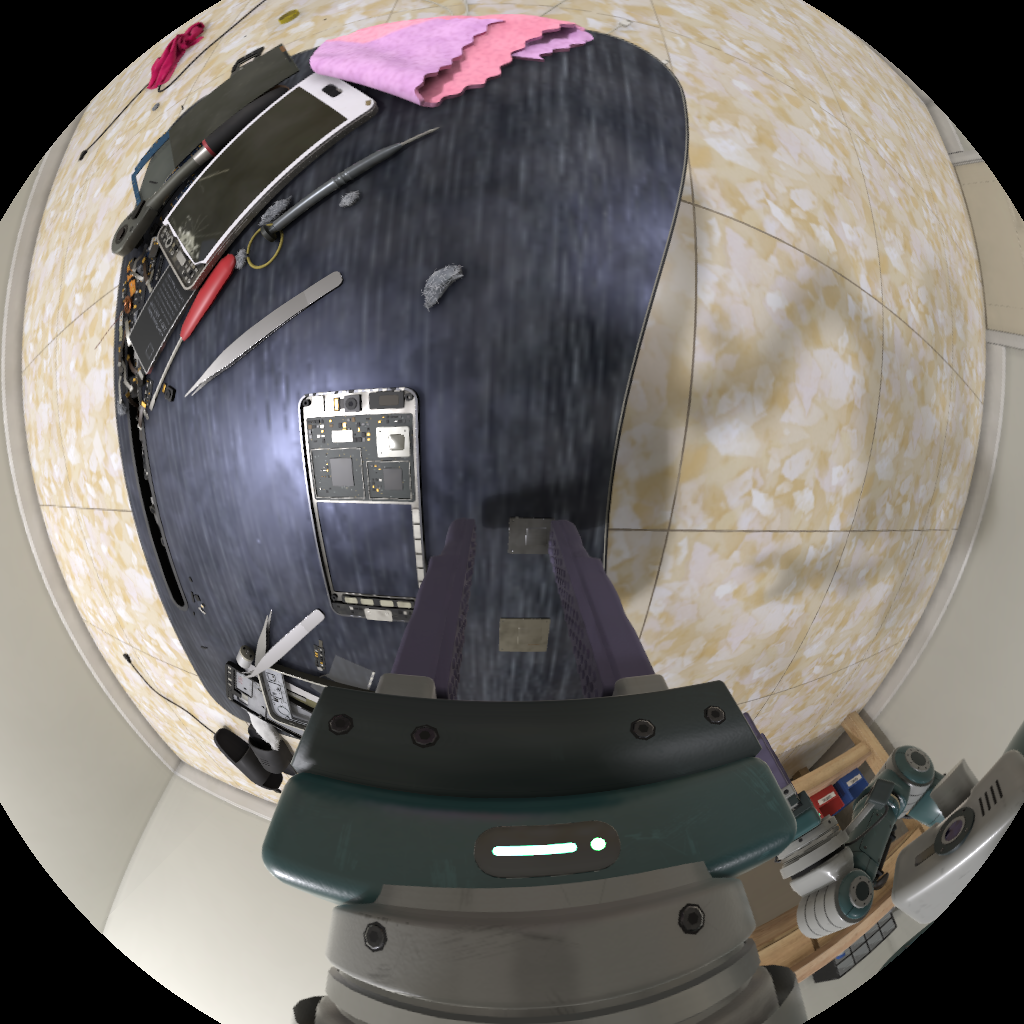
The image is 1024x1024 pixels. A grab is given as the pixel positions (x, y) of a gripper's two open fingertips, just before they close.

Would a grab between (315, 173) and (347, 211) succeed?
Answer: Yes

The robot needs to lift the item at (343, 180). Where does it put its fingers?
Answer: [[337, 166], [357, 195]]

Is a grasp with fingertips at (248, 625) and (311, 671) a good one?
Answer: Yes

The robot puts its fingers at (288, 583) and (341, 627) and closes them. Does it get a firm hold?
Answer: No

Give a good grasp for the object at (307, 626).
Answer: [[270, 627], [301, 656]]

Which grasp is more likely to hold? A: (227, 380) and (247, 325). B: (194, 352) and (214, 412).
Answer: B

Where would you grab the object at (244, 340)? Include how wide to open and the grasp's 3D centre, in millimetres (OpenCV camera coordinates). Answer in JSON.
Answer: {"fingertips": [[229, 328], [245, 375]], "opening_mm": 32, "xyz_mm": [-154, -90, 143]}

